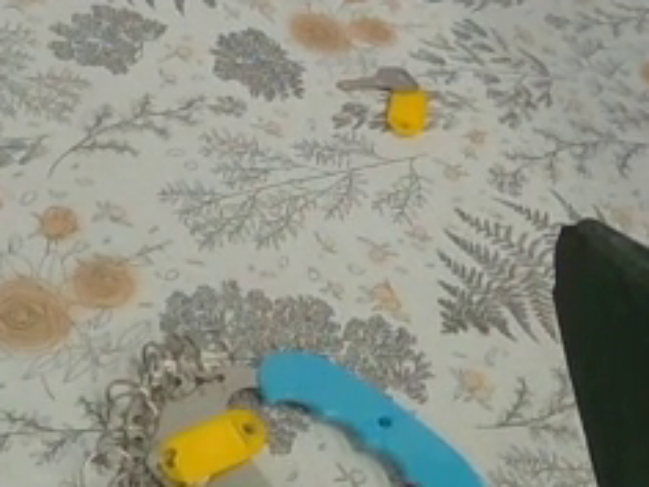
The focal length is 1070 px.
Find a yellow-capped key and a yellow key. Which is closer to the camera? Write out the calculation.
Yellow-capped key: at (213, 447), depth ~ 43.3 cm
Yellow key: at (408, 105), depth ~ 63.7 cm
Compare the depths: 43.3 < 63.7
Closer to the camera: yellow-capped key
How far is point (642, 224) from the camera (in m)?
0.625
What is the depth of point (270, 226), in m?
0.542
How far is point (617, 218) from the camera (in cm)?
62.3
